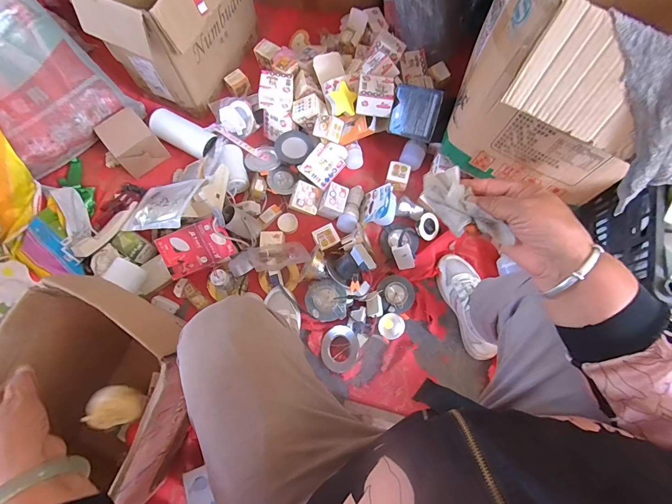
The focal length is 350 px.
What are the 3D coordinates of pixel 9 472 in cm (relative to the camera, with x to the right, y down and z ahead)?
(-28.1, 18.9, 29.8)

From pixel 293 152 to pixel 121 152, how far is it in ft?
1.418

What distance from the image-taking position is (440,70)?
38.95 inches

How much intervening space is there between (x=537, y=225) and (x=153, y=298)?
0.808 metres

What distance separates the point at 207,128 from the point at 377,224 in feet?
1.687

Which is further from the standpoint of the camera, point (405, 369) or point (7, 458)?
point (405, 369)

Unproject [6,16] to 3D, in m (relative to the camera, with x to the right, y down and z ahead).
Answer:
(-0.733, -0.523, 0.769)

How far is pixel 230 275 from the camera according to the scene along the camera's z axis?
0.827m

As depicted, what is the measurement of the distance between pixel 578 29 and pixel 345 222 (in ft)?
1.774

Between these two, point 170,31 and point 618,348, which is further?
point 170,31

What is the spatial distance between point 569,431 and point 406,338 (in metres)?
0.543

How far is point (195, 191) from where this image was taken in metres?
0.796

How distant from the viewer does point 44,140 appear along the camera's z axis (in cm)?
83.3

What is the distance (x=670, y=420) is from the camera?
0.273 meters

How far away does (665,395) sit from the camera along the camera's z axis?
0.276 metres

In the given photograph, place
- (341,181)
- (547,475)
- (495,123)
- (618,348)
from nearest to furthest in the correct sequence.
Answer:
(547,475), (618,348), (495,123), (341,181)

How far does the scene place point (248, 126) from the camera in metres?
0.936

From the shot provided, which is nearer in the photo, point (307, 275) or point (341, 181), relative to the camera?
point (307, 275)

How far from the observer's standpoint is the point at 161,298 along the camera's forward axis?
826mm

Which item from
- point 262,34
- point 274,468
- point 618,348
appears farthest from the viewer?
point 262,34

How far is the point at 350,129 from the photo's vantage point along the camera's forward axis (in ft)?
2.872

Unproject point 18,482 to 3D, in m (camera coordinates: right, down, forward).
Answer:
(-0.269, 0.196, 0.293)

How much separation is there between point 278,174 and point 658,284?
30.90 inches
